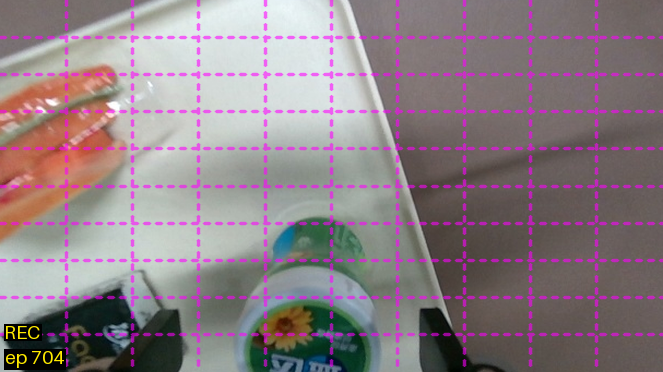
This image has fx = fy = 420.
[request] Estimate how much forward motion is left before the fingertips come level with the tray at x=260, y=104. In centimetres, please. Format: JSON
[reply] {"value_cm": 6.9}
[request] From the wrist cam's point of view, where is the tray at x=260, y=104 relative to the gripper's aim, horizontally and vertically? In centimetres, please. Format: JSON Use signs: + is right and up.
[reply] {"right_cm": -2.6, "up_cm": 7.8}
